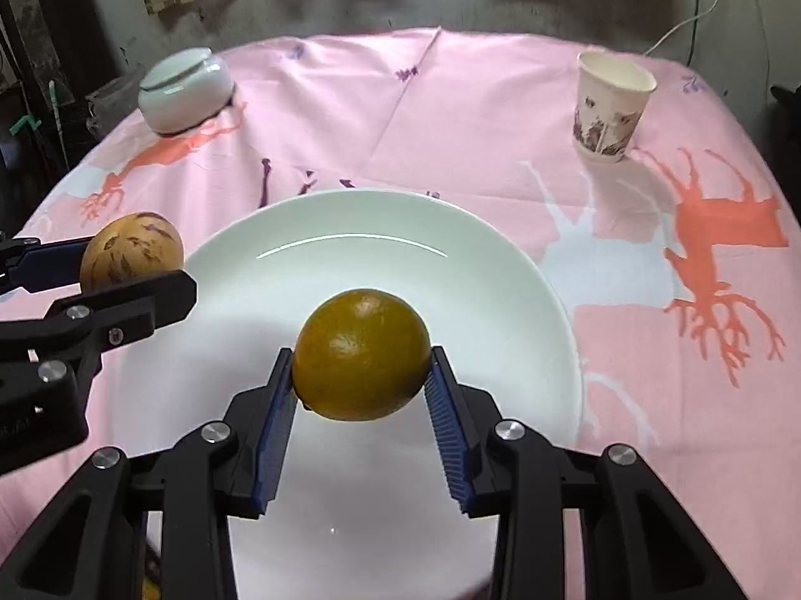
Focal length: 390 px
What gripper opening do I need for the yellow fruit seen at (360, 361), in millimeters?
Around 40 mm across.
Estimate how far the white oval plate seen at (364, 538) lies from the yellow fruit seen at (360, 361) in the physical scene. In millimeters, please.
Just about 115 mm.
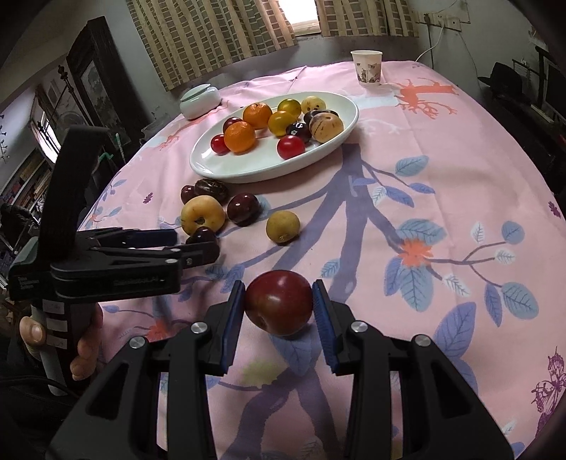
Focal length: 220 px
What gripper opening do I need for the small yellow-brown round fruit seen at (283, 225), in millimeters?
Around 28 mm across.
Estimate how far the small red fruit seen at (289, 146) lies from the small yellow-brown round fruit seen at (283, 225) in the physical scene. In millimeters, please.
Just about 110 mm.
